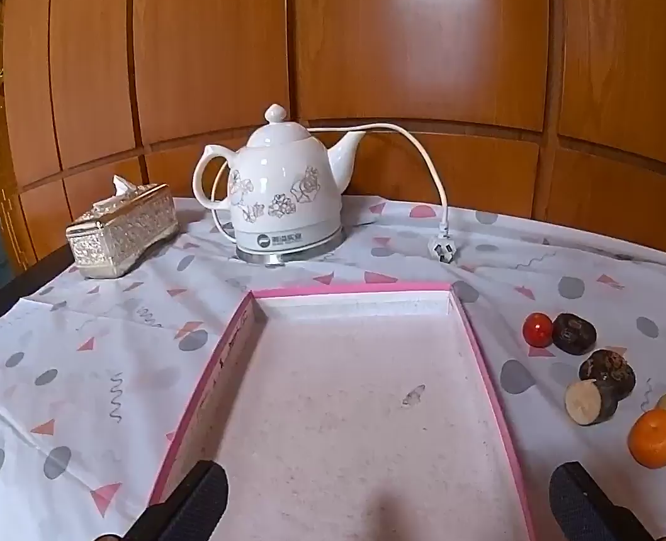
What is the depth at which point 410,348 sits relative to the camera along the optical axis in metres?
0.30

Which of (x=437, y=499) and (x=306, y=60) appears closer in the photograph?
(x=437, y=499)

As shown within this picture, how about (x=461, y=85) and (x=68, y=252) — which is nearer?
(x=461, y=85)

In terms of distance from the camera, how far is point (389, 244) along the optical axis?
19.77 inches

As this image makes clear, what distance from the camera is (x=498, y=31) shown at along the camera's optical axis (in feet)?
1.39

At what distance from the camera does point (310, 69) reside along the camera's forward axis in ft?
1.81

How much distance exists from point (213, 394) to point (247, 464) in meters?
0.06

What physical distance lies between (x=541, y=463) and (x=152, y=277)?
50.3cm

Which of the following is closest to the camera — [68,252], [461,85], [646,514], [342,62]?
[646,514]

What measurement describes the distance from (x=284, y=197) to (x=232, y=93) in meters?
0.30

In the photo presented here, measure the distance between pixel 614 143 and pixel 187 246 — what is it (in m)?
0.65

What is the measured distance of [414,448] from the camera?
20.8 centimetres

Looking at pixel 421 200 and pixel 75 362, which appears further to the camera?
pixel 421 200

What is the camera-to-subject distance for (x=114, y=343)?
0.36m

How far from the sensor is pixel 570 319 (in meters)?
0.29

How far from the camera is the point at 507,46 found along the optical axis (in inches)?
16.88

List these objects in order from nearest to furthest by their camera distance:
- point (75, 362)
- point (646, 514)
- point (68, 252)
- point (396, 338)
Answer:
point (646, 514) < point (396, 338) < point (75, 362) < point (68, 252)

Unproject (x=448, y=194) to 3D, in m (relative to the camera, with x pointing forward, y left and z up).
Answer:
(0.555, -0.168, 0.119)

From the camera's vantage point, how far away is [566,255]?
0.44m

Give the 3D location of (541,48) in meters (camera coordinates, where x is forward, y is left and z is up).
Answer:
(0.409, -0.261, 0.321)

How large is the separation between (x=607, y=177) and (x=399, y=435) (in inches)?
18.96

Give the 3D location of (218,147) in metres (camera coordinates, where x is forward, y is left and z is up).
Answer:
(0.489, 0.155, 0.169)

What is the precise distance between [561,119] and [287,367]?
0.48 meters
